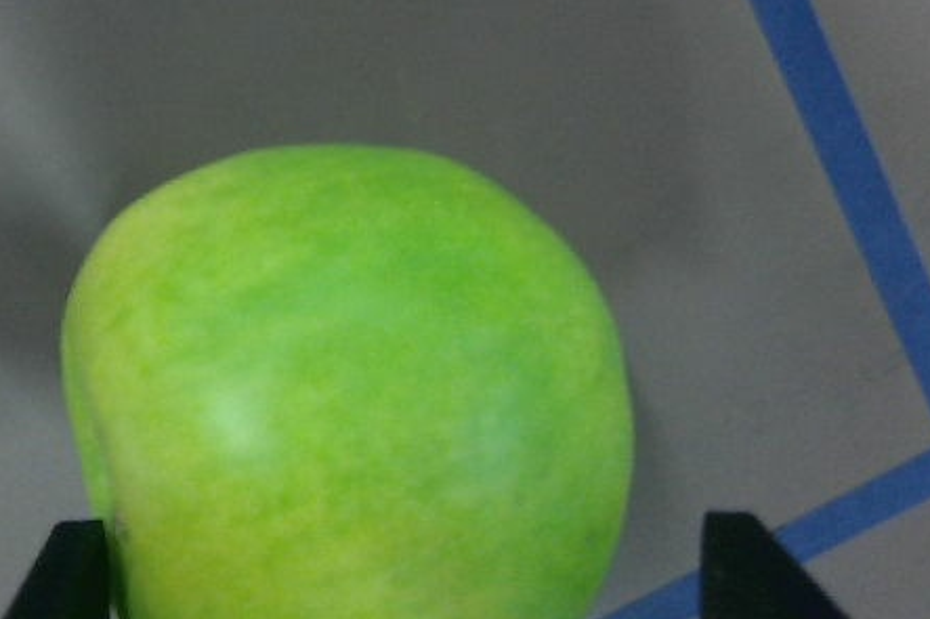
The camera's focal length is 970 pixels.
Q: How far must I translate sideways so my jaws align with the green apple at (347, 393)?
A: For the fingers to line up with the green apple at (347, 393), the hand should shift 0.9 centimetres left.
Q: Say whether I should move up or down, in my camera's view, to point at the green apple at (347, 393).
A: For the fingers to point right at the green apple at (347, 393), the wrist-cam view says move up.
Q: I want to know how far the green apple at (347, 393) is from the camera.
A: From the lens, the green apple at (347, 393) is about 10.9 centimetres away.
